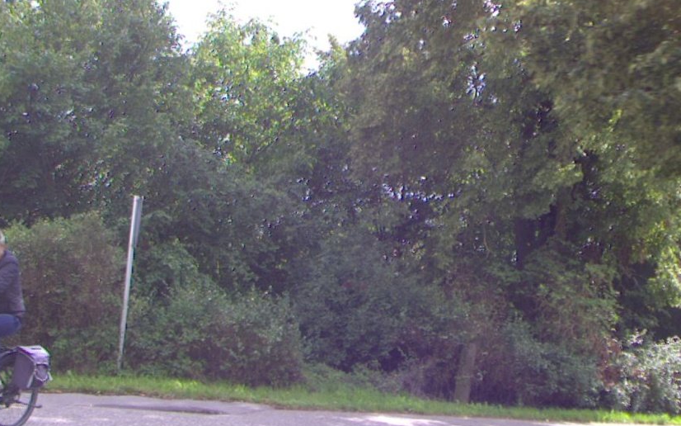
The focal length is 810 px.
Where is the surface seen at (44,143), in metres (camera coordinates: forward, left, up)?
(14.94, 5.26, 1.16)

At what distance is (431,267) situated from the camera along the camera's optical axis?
21056mm

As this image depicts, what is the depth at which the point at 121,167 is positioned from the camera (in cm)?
1685

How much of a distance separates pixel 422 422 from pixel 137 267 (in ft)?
18.6

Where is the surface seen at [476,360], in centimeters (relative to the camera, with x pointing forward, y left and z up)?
(1537, -261, -271)

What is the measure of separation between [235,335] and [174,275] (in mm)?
1710

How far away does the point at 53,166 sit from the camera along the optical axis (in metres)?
16.8

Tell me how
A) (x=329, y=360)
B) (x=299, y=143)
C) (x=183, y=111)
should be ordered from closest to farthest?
(x=329, y=360)
(x=183, y=111)
(x=299, y=143)

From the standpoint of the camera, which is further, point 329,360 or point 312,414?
point 329,360

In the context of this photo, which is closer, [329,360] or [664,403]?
[329,360]

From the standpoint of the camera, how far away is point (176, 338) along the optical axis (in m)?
12.6

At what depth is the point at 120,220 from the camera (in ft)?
48.7

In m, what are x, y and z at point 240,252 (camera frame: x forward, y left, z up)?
(17.90, 2.18, -0.84)

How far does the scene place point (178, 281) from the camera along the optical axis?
14183mm

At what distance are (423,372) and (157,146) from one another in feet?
20.3

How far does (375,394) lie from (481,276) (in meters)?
8.14

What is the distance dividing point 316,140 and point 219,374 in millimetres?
9135

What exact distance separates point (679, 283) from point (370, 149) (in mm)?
8146

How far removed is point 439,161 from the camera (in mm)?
19053

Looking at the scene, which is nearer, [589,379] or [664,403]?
[589,379]

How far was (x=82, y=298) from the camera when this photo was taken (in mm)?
11656

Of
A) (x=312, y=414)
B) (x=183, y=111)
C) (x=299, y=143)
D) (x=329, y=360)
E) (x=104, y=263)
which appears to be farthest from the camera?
(x=299, y=143)

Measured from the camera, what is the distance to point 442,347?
1576cm
